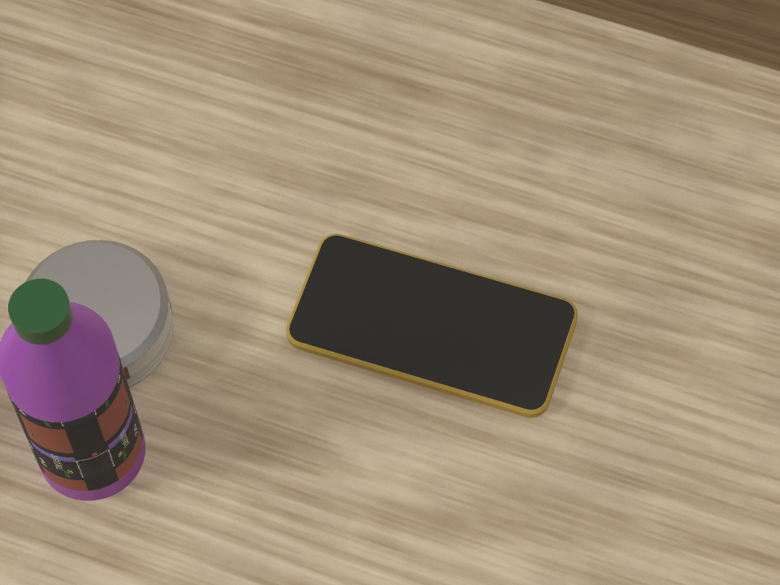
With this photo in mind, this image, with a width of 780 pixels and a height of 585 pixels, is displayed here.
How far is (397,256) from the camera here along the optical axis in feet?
4.468

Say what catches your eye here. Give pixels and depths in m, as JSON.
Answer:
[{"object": "phone", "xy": [433, 325], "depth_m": 1.341}]

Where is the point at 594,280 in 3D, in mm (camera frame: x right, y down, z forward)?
(117, -7, 1360)

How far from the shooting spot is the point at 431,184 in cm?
139.2

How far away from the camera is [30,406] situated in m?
1.200

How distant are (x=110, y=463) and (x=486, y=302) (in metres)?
0.234

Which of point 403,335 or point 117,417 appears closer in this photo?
point 117,417

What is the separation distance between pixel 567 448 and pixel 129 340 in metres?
0.250

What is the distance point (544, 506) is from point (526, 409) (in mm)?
56

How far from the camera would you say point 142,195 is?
139.4cm

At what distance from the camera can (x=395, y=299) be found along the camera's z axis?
1.349 m

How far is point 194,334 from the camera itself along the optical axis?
135.3 cm

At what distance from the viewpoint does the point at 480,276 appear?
1354 millimetres

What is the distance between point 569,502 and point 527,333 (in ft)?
0.334

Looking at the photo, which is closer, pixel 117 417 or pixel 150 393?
pixel 117 417

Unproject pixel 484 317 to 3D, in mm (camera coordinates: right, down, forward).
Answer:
(54, 14, 1343)

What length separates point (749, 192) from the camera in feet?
4.538
